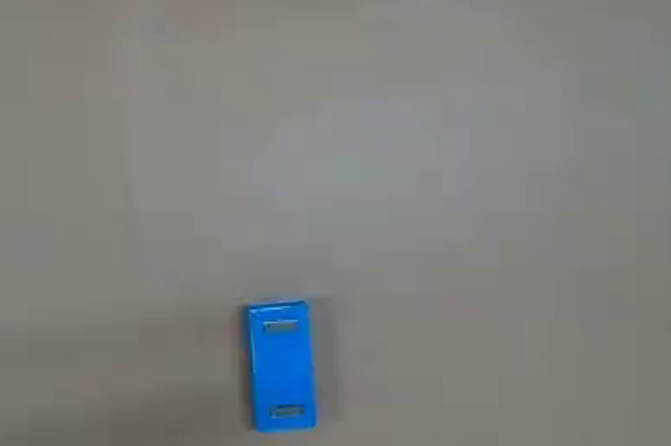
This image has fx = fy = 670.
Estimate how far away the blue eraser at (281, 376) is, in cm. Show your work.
True size ≈ 10.9 cm
Edge pixels: (276, 304), (285, 429)
Size in the image = √((285 − 276)² + (429 − 304)²) = 125 px
Depth = focal length × true size ÷ size in the image = 670 × 10.9 ÷ 125 = 58.4 cm
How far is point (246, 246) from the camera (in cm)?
59.9
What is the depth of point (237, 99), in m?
0.598
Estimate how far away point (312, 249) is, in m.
0.600
